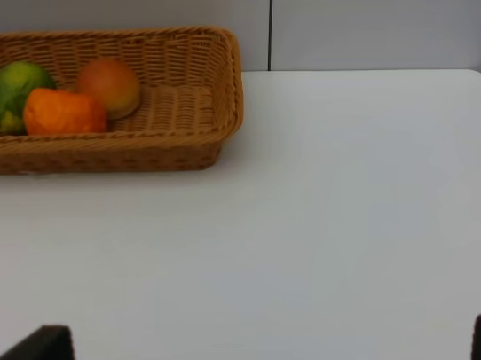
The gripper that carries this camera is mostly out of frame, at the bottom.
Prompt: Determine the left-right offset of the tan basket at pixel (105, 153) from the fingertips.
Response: left by 133 mm

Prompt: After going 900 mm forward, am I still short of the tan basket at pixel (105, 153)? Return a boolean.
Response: false

